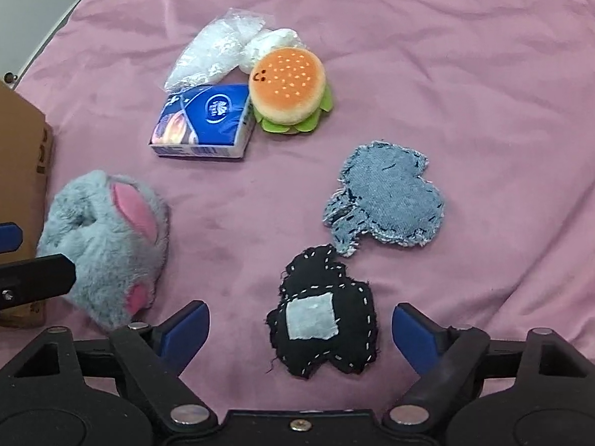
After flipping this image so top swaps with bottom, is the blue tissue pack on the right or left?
left
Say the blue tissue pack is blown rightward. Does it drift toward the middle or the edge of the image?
the middle
